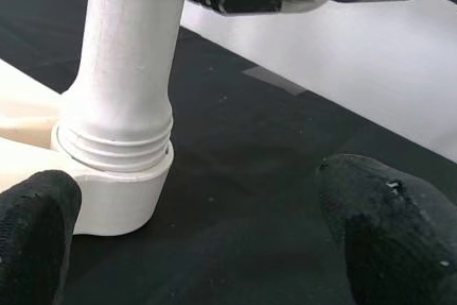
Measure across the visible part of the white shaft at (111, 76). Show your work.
Real size: about 3.7 cm
Opposite edges: (78, 73), (168, 82)
Size in the image = sqrt((168 - 78)^2 + (82 - 73)^2) = 90 px
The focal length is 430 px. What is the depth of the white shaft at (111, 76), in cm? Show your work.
Distance = focal length * real size / size in the image = 430 * 3.7 / 90 = 17.7 cm
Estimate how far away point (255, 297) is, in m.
0.197
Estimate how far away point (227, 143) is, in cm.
30.9
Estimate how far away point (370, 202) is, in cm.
7.8
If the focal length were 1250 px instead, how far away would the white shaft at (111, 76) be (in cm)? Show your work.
Distance = focal length * real size / size in the image = 1250 * 3.7 / 90 = 51.4 cm
